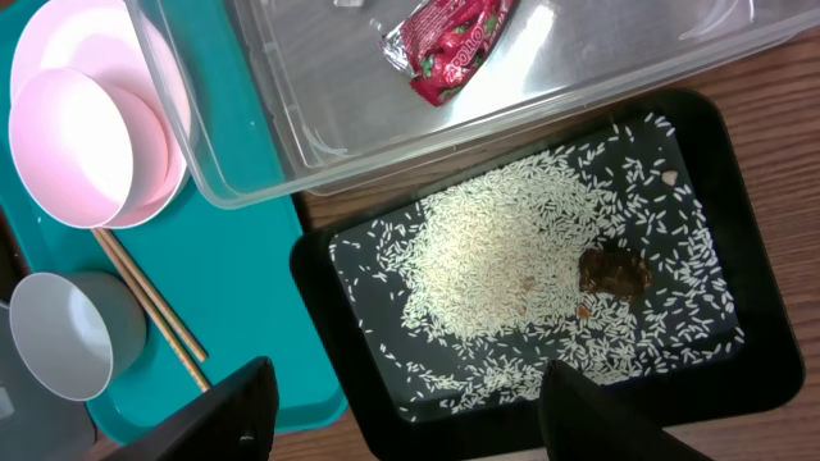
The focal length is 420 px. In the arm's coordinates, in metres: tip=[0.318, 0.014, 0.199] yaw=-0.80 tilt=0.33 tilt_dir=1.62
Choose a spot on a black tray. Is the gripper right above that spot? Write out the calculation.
Black tray: pixel (747, 383)
Where the gripper would land: (481, 220)
Error right in the image ~ 0.165 m
Error up in the image ~ -0.087 m
Image right, in the arm's axes = (cos(yaw), sin(yaw)) = (cos(-0.80), sin(-0.80)) = (0.697, -0.717)
Image up, in the arm's axes = (-sin(yaw), cos(yaw)) = (0.717, 0.697)
Move = error right * image right + error up * image up = 0.165 * (0.697, -0.717) + (-0.087) * (0.717, 0.697) = (0.053, -0.179) m
Goal = tip + move = (0.318, 0.014) + (0.053, -0.179) = (0.371, -0.165) m
Length of the move = sqrt(0.053**2 + (-0.179)**2) = 0.187 m
Lined up (within 0.02 m)? 0.187 >= 0.02, so no
